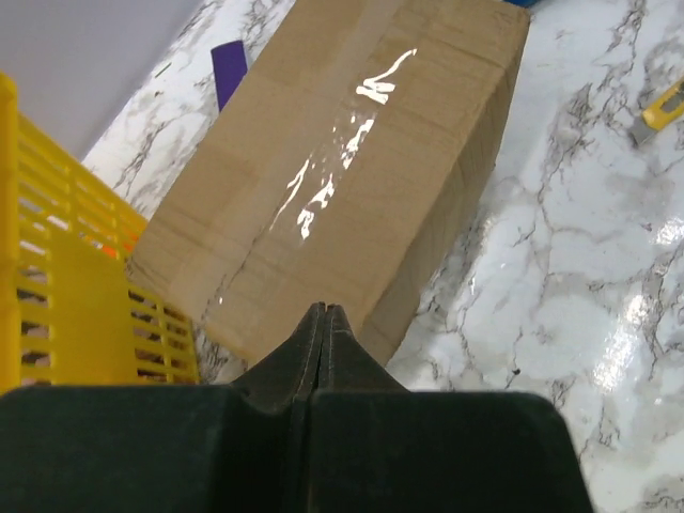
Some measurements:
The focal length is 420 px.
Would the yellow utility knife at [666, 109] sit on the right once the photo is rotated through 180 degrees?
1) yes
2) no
2
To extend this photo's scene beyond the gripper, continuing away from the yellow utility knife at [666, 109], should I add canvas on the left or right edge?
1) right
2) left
2
